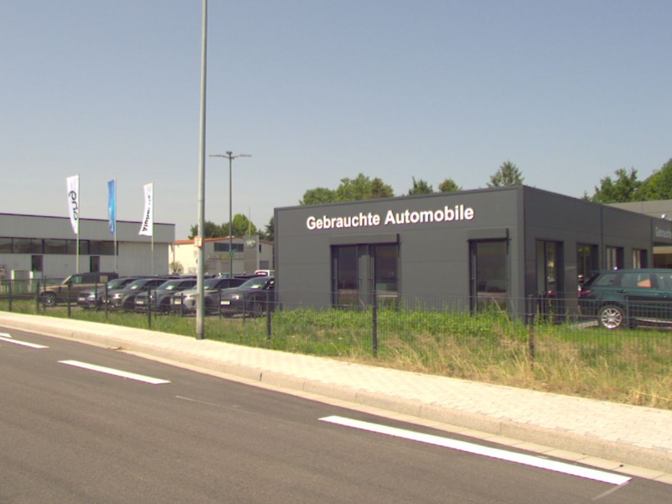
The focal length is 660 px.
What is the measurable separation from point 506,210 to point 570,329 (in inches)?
144

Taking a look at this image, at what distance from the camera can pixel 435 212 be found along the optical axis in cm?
2072

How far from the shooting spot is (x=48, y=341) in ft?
54.3

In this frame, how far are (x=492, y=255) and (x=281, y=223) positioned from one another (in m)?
7.65

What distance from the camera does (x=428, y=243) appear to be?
20.8m

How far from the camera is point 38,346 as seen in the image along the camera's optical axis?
1514cm

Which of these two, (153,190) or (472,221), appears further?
(153,190)

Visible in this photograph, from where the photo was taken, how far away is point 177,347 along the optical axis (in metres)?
13.8

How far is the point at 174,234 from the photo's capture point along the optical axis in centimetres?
7551

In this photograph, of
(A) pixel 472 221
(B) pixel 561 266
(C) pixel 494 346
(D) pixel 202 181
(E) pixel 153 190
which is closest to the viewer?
(D) pixel 202 181

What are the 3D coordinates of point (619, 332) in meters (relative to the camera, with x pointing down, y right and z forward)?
(2.07, 7.52, 18.21)

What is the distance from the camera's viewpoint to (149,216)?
46696 mm

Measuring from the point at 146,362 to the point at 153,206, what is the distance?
35588mm

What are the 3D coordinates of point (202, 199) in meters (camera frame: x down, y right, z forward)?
(-1.08, -2.82, 13.71)

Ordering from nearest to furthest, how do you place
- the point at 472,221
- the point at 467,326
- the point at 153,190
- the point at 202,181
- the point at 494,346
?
the point at 202,181 < the point at 494,346 < the point at 467,326 < the point at 472,221 < the point at 153,190

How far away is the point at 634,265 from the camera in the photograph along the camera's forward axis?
28068mm

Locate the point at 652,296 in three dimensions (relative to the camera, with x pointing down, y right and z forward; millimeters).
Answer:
(1157, 8449, 18382)

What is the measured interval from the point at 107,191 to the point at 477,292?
32.4 m

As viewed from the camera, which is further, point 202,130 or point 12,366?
point 202,130

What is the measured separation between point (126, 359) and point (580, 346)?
10.8 metres

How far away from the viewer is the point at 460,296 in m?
20.2

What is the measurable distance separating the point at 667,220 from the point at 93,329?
133 ft
